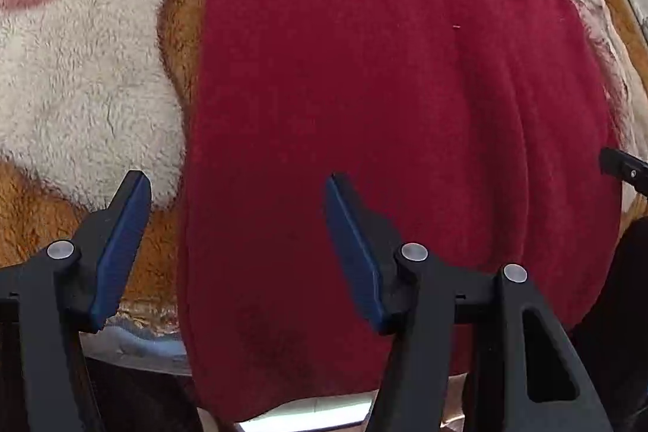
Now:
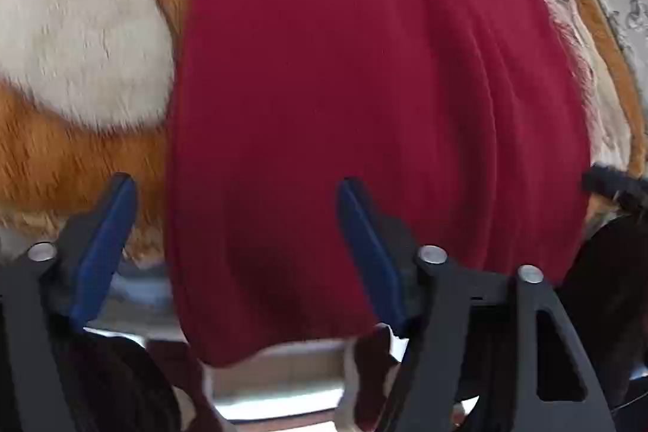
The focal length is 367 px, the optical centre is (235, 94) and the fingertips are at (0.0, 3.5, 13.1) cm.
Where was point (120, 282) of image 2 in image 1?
[139, 341]
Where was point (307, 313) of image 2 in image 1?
[322, 374]
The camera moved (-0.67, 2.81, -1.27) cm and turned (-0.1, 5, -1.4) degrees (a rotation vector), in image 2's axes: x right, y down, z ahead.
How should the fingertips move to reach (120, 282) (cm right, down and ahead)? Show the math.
Same point in image 1: (139, 341)
Lens distortion: too large to triangulate
Estimated depth ≈ 14.9 cm
Right of the camera ≈ -5.4 cm
Down from the camera ≈ 8.8 cm
From the fingertips = (right, down, depth) - fingertips = (-5.4, 8.8, 14.9) - (0.0, 3.5, 13.1) = (-5.4, 5.3, 1.8) cm
Between the fingers? no
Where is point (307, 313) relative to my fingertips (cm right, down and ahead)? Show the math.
Same point in image 1: (322, 374)
Lens distortion: too large to triangulate
Estimated depth ≈ 13.6 cm
Right of the camera ≈ 3.1 cm
Down from the camera ≈ 9.5 cm
From the fingertips = (right, down, depth) - fingertips = (3.1, 9.5, 13.6) - (0.0, 3.5, 13.1) = (3.1, 6.0, 0.5) cm
Between the fingers? no
